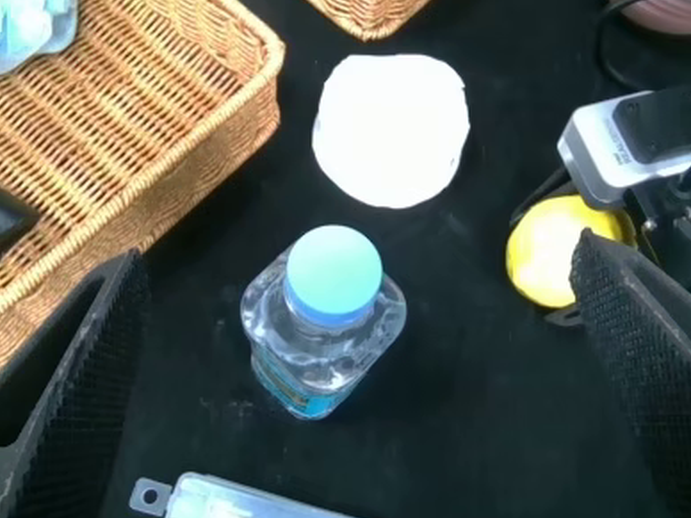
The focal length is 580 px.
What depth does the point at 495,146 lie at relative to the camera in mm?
410

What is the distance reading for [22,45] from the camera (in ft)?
1.053

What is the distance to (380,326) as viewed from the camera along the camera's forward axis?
0.710ft

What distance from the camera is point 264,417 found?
0.325 meters

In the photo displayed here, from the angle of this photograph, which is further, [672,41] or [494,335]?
[672,41]

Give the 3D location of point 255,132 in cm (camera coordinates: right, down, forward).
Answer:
(-5.7, -7.9, 36.2)

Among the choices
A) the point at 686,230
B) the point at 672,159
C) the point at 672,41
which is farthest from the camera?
the point at 672,41

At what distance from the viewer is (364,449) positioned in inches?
12.77

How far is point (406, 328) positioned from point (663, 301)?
254mm

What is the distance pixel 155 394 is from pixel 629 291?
0.918 ft

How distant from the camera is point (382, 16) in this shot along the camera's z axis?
41.5 centimetres

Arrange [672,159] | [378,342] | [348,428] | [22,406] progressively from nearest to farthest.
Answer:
[22,406] → [378,342] → [672,159] → [348,428]

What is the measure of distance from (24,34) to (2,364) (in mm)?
184

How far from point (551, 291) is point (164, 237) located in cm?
23.2

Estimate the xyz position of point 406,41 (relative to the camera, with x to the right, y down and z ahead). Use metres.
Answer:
(0.045, -0.160, 0.434)

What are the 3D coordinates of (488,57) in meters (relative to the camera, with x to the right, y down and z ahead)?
(0.106, -0.149, 0.438)

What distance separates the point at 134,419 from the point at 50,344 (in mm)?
250

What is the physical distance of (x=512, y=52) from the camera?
1.453ft

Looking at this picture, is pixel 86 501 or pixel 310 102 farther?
pixel 310 102

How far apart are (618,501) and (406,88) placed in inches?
10.97

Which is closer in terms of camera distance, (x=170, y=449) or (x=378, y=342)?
(x=378, y=342)

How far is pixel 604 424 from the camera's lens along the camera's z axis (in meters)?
0.348

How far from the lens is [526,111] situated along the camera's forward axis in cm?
42.4
